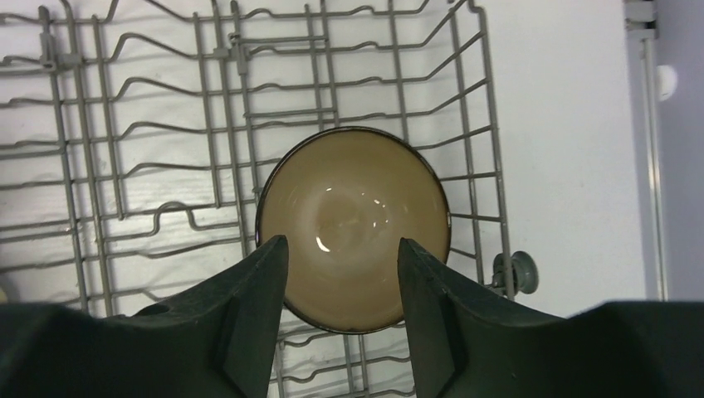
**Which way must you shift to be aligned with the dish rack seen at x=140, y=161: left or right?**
Left, I think.

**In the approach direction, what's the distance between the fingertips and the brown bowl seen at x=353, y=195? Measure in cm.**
7.8cm in the pointing direction.

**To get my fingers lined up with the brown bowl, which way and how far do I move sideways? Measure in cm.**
Looks like 0.6cm right.

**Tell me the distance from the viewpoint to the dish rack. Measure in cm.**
Its depth is about 26.9cm.

